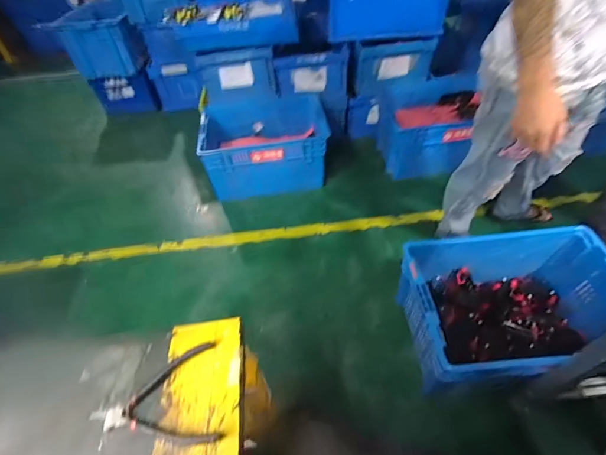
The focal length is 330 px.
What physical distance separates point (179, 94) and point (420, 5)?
4.994ft

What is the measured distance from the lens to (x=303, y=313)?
1.187 m

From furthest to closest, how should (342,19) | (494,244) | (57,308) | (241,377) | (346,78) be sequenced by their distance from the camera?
(346,78) → (342,19) → (57,308) → (494,244) → (241,377)

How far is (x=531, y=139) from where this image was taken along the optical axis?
0.681 metres

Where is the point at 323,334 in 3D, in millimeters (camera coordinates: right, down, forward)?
(71, 372, 1145)

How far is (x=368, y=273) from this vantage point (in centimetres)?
130.7

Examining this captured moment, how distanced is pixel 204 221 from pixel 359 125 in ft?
3.182

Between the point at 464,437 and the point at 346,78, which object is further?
the point at 346,78

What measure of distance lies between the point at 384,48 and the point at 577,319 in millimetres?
1345

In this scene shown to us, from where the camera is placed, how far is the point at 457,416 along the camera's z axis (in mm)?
930

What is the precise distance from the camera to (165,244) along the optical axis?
1.558 metres

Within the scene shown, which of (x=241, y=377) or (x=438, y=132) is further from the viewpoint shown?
(x=438, y=132)

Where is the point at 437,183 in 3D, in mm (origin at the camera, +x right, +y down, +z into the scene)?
(620, -203, 1523)

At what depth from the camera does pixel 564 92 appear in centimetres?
71.1

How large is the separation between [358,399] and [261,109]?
4.413 ft

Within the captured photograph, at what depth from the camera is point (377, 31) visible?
152.2 centimetres

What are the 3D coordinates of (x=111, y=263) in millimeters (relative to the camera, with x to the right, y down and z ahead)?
(-845, 160, 1456)

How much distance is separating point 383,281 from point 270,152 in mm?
725

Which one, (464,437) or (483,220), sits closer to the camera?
(464,437)

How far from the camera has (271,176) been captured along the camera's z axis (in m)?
1.500

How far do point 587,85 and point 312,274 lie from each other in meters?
0.948

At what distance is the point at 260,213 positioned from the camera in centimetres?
157.6

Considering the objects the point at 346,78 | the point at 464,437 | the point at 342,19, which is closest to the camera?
the point at 464,437
